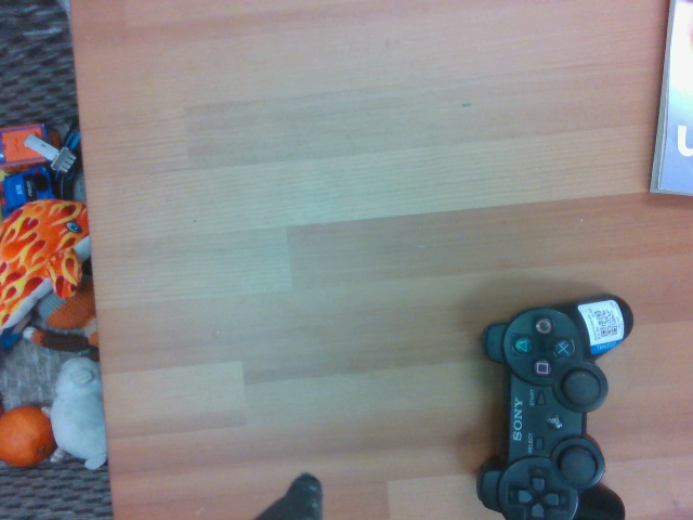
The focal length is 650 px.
What distance is the gamepad at x=553, y=417 from the camera at? Tell me briefly.
Depth: 36.5 cm.
distance point x=412, y=315 and the gamepad at x=553, y=417
Tell me briefly.
10.1 cm or so.
What's the depth of point x=101, y=78 in this frame? Tell me briefly.
Estimated at 41.5 cm.
From the camera's point of view, is point x=550, y=118 more than 20 cm away? Yes or no?
yes
What is the distance between the camera and point x=412, y=315? Answer in a sentence.
Its depth is about 41.2 cm.
Give me the direct distance from point x=550, y=118 to point x=440, y=412. Answer in a sentence.
The distance is about 19.6 cm.
